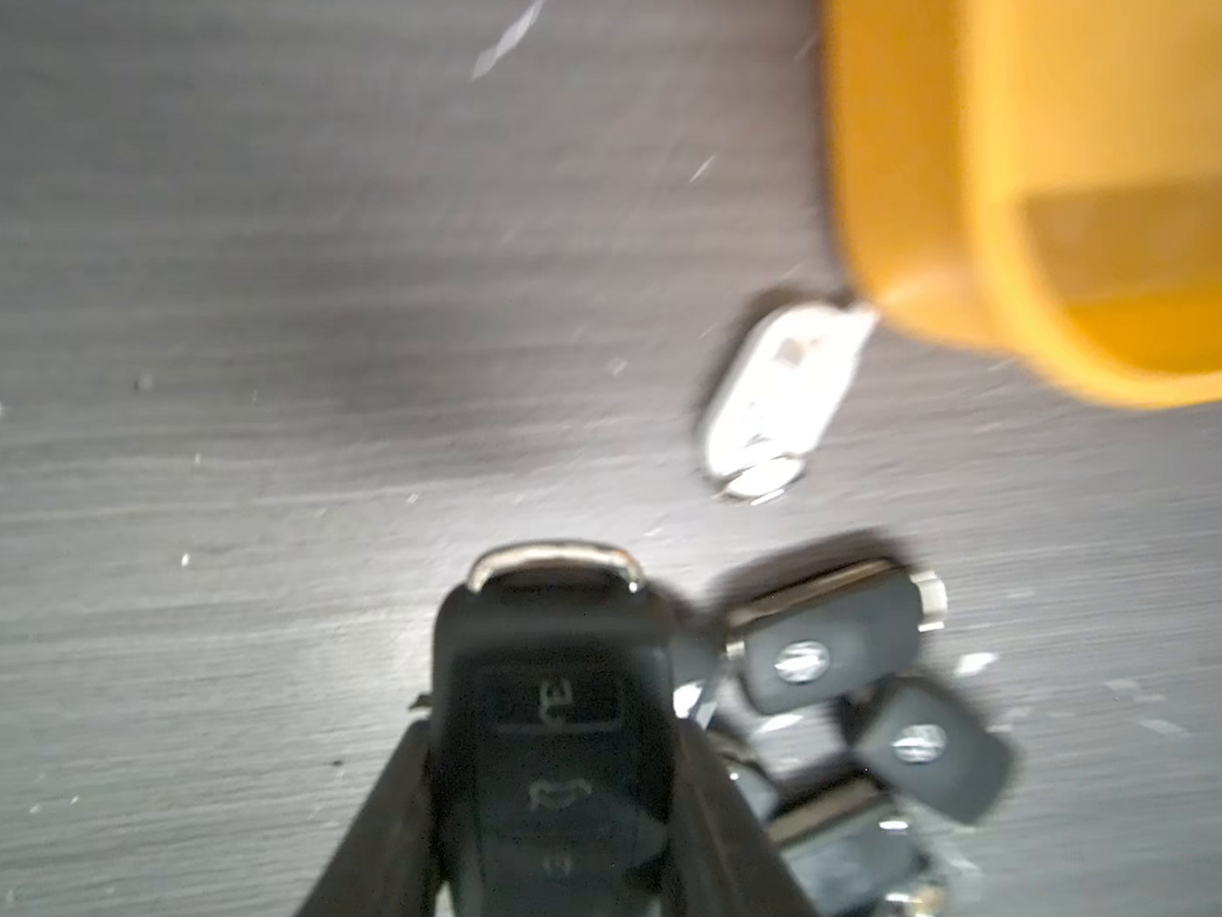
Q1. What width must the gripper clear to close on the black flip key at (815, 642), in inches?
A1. 1.3 inches

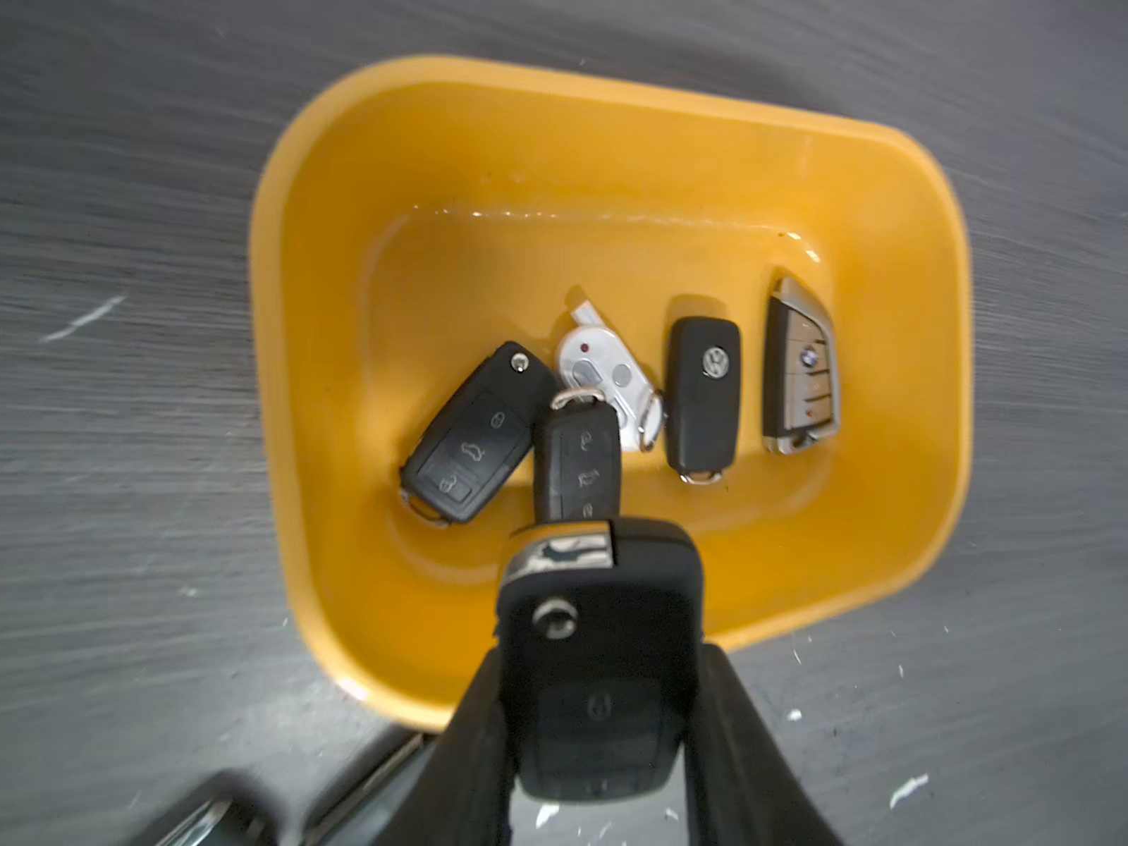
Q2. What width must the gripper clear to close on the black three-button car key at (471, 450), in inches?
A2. 1.2 inches

